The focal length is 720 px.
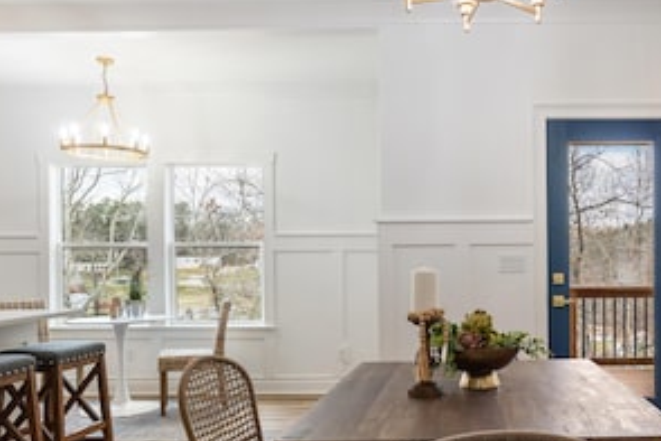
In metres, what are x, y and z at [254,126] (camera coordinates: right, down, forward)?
(-0.62, -0.81, 6.68)

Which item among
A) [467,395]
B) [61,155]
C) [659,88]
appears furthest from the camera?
[61,155]

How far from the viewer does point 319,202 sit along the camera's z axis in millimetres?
6499

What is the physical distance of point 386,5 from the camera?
463 cm

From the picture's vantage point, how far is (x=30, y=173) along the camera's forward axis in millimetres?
7090

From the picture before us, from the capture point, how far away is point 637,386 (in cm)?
570

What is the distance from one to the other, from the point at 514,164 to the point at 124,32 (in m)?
2.59

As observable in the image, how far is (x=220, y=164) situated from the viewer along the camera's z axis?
6732 mm

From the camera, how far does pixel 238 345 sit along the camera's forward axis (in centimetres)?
657

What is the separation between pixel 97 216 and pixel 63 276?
0.62 metres

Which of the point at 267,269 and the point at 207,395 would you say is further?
the point at 267,269

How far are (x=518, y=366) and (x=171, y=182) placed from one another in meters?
4.74

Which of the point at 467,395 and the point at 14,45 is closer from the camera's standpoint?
the point at 467,395

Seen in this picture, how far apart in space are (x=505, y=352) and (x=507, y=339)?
1.9 inches

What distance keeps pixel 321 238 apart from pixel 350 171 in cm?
64

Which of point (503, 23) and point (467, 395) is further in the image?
point (503, 23)

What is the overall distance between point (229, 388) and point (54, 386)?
1989 mm

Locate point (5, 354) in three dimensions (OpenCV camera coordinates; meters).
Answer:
(-1.48, 0.64, 3.74)

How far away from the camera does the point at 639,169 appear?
4548mm

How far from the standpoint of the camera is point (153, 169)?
689cm

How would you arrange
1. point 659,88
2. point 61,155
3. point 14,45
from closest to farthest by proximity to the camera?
point 659,88 → point 14,45 → point 61,155

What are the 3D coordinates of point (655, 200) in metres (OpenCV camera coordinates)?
(2.06, -0.14, 4.30)

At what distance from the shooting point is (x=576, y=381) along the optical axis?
2275mm
